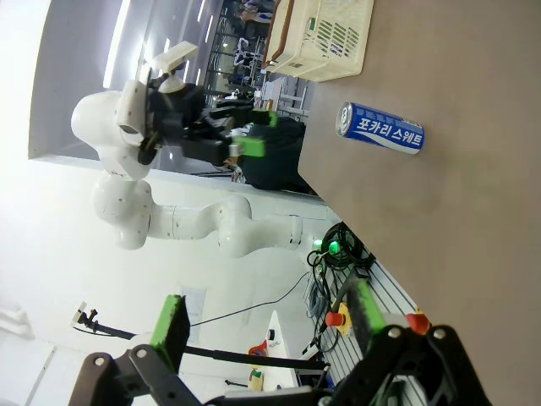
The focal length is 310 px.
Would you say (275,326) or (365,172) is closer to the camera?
(365,172)

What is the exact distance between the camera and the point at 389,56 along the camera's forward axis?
1.778 ft

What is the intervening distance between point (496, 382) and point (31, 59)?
7.903ft

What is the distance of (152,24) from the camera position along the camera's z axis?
3301 millimetres

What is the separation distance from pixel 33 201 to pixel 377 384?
2.308 metres

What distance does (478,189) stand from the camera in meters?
0.306

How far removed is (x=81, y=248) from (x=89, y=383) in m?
2.140

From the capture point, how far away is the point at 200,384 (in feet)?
7.164

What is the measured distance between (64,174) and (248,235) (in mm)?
1493

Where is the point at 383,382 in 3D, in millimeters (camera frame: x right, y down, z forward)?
(35, 54, 79)

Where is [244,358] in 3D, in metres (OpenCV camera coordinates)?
(-0.058, 0.340, 0.635)

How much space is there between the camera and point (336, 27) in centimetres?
61.8

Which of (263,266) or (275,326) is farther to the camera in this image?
(263,266)

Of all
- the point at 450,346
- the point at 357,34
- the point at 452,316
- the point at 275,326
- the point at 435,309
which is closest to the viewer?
the point at 450,346

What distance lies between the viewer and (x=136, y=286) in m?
1.935

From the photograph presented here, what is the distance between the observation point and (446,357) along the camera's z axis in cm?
8.2

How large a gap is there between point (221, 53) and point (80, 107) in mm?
6627

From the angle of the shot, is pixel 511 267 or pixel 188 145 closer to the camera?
pixel 511 267

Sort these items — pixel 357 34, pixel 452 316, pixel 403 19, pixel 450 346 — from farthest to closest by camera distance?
pixel 357 34 → pixel 403 19 → pixel 452 316 → pixel 450 346

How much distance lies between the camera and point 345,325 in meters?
0.737

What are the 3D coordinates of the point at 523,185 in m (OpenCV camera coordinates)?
(0.264, -0.024, 0.238)

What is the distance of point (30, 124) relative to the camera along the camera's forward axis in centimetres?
152.4

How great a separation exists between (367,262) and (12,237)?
2.395m
